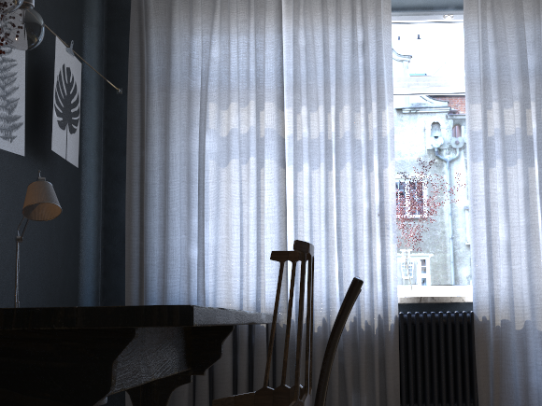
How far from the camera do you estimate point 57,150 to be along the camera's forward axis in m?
4.07

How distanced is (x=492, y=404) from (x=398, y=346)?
62 cm

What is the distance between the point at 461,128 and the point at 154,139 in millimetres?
1935

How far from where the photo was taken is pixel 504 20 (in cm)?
494

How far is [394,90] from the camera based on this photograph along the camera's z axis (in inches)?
209

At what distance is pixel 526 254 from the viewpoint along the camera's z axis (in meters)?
4.74

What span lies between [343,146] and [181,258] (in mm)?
1158

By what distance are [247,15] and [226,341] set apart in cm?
197

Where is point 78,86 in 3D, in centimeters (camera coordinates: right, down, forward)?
(-100, -61, 443)

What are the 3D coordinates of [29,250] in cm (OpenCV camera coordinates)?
(-113, 23, 398)

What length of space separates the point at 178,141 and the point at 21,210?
4.42 feet

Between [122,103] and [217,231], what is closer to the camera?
[217,231]

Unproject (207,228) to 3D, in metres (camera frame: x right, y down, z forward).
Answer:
(-0.37, 0.15, 4.96)

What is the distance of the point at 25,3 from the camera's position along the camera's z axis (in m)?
2.25

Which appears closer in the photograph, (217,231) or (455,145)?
(217,231)

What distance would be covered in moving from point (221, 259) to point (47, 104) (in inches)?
52.1

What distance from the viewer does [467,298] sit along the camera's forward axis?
486 cm

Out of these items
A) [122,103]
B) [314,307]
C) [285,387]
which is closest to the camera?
[285,387]

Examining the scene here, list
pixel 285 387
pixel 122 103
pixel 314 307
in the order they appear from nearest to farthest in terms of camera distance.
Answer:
pixel 285 387, pixel 314 307, pixel 122 103

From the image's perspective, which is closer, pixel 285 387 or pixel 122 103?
pixel 285 387

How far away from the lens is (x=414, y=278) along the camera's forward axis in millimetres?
4928

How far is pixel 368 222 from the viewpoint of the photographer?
4820mm

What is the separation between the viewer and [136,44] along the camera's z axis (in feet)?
16.8
